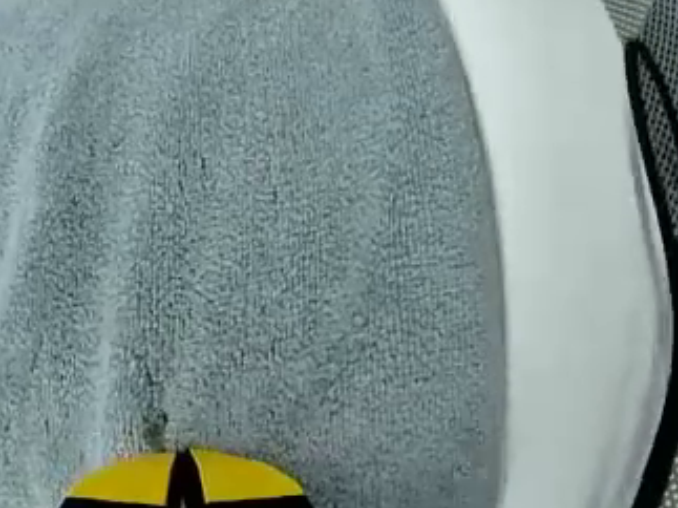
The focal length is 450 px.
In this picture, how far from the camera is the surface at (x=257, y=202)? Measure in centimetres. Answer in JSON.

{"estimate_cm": 13}

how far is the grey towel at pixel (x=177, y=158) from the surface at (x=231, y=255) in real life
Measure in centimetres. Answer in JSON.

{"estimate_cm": 4}

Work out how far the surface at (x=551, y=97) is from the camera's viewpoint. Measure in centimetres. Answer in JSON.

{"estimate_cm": 13}

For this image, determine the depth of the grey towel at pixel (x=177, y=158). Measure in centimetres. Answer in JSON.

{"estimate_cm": 14}

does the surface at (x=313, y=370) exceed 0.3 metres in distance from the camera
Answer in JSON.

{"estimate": false}

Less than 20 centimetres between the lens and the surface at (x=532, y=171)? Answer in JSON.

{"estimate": true}

